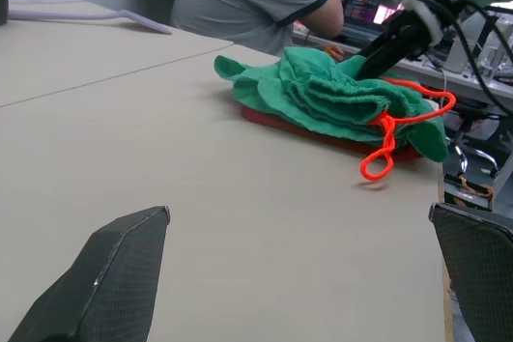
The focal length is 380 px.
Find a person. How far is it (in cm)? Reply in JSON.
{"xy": [249, 2], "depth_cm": 99.9}
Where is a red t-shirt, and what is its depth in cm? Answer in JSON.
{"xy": [287, 127], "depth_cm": 40.2}
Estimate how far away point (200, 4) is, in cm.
100.7
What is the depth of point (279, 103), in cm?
39.5
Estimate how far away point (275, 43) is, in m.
1.04
